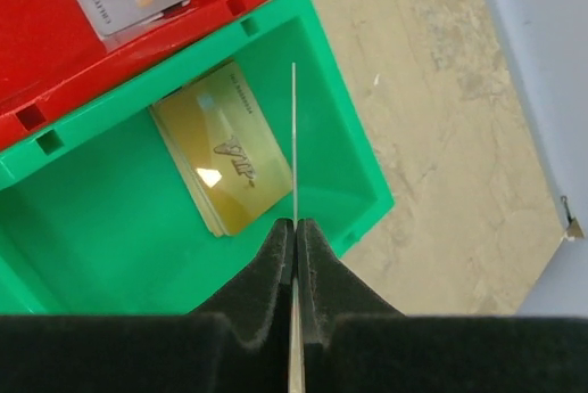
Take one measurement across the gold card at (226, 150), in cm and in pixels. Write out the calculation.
True span ≈ 5.3 cm
Edge pixels: (190, 172), (269, 126)
Span in the image = √((269 − 190)² + (172 − 126)²) = 91 px
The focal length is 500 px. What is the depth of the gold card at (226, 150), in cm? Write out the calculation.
Distance from the camera = focal length × true span ÷ span in the image = 500 × 5.3 ÷ 91 = 29.1 cm
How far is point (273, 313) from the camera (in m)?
0.078
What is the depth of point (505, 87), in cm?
44.3
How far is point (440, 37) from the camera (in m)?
0.389
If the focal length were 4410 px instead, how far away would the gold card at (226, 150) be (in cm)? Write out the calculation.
Distance from the camera = focal length × true span ÷ span in the image = 4410 × 5.3 ÷ 91 = 256.8 cm
